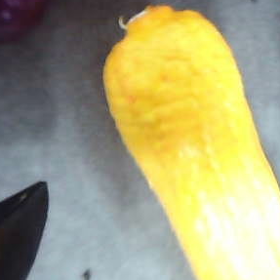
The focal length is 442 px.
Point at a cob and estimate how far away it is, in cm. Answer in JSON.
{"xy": [201, 173], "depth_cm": 13.8}
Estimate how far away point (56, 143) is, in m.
0.163
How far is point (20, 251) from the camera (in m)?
0.113
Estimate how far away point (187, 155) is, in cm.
13.7
